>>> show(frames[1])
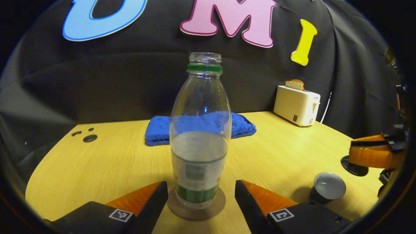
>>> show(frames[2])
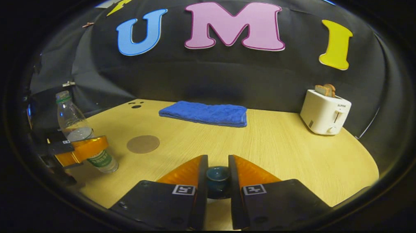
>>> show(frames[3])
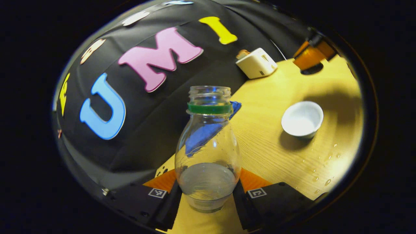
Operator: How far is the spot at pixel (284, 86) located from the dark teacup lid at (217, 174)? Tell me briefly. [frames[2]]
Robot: Somewhere around 51.3 cm.
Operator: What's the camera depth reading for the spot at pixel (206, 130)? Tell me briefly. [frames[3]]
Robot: I'd say 7.5 cm.
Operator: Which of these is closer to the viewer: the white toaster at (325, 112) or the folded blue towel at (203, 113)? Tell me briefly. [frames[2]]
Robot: It's the white toaster.
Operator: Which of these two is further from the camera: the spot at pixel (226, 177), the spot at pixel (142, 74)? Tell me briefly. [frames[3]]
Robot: The spot at pixel (142, 74).
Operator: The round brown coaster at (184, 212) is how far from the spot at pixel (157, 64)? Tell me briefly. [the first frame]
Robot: About 40.3 cm apart.
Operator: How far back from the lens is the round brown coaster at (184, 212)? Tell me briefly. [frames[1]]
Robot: 15.7 cm.
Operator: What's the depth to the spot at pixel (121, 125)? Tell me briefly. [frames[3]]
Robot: Roughly 35.5 cm from the viewpoint.
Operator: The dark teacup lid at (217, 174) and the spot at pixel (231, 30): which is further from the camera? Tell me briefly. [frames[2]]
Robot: It would be the spot at pixel (231, 30).
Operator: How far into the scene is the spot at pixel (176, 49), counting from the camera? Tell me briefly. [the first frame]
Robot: 34.7 cm, roughly.
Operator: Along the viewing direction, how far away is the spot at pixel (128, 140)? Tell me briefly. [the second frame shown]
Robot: Looks like 33.5 cm.
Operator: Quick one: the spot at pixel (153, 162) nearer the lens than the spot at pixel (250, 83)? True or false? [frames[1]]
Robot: true
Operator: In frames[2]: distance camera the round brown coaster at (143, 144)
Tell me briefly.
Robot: The camera is 32.7 cm from the round brown coaster at (143, 144).
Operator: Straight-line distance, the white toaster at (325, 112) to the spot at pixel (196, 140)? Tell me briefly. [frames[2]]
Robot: About 41.9 cm.
